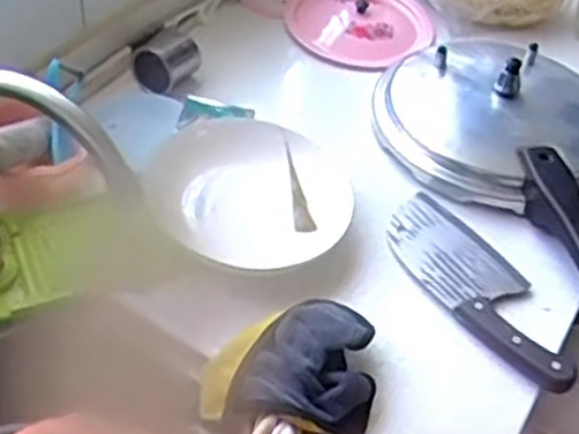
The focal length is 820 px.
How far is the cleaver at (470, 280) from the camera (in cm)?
76.4
